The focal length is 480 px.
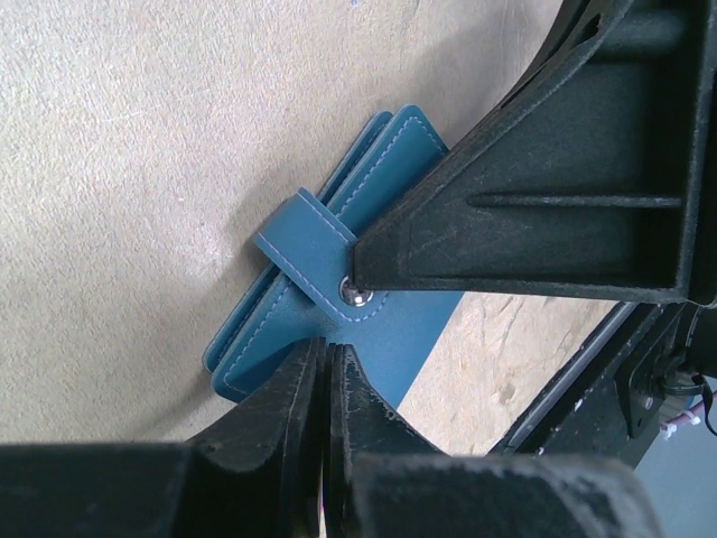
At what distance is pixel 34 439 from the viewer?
0.398 feet

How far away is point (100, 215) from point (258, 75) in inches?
2.32

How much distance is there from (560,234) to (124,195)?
116 millimetres

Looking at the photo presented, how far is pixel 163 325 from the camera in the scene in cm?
13.6

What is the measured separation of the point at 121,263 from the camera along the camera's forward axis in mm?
126

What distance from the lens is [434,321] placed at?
180 mm

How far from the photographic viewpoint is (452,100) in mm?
190

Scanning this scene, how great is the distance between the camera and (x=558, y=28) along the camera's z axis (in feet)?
0.457

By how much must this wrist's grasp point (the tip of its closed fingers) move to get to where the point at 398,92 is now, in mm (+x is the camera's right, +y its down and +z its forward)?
(24, -89, 24)

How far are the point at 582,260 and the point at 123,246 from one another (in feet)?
0.403

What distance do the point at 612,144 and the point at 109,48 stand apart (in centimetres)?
12.8

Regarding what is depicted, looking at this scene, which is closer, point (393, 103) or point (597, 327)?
point (393, 103)

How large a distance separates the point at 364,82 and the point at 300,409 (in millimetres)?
115

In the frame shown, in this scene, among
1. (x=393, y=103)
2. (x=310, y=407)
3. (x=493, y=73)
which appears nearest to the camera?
(x=310, y=407)

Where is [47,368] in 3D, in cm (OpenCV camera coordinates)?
(-7.9, 2.5, 12.0)

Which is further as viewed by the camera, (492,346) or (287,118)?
(492,346)

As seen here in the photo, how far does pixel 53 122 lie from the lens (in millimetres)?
111

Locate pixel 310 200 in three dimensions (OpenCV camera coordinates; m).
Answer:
(-0.014, -0.020, 0.137)

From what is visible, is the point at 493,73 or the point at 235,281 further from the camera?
the point at 493,73

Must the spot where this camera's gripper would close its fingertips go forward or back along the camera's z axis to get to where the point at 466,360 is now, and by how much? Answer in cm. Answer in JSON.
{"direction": "forward", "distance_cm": 8.2}

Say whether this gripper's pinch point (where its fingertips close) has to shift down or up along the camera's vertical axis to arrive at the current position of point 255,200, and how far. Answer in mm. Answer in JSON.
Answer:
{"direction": "up", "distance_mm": 47}

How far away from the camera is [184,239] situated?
13.5 centimetres

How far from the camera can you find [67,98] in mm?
112

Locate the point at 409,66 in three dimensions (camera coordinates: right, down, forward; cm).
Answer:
(1.8, -7.2, 17.3)

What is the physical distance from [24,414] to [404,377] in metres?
0.118

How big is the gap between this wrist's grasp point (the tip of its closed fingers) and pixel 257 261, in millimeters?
36

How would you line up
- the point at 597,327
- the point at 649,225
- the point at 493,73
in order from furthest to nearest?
the point at 597,327 > the point at 493,73 > the point at 649,225
